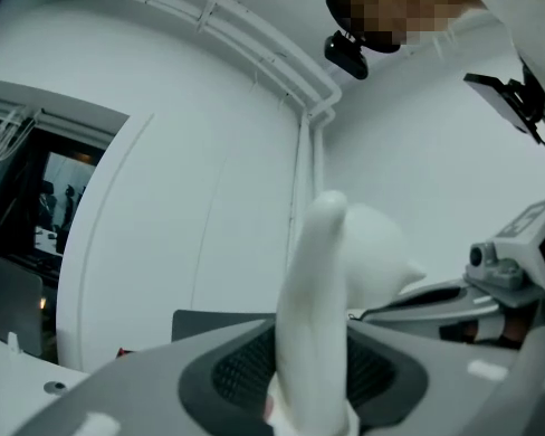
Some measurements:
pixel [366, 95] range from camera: 147.3cm
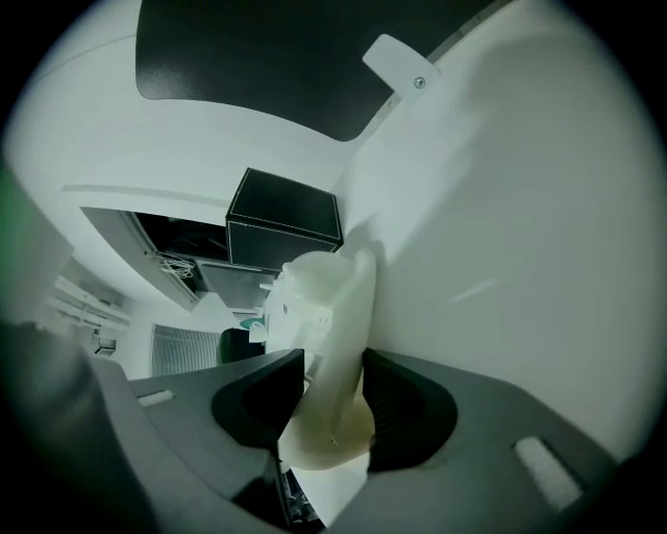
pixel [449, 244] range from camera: 7.2cm
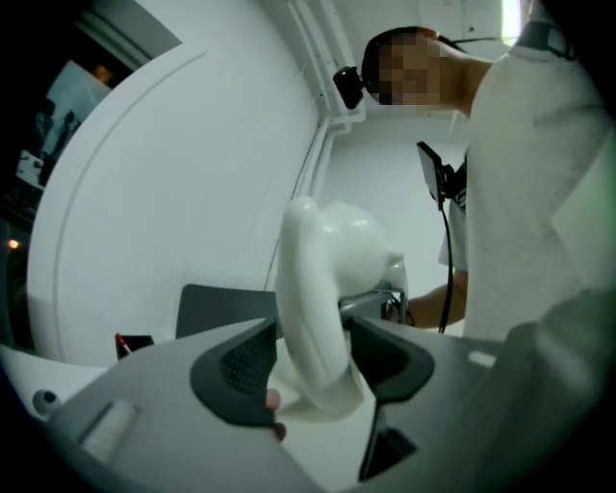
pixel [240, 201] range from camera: 65.9cm
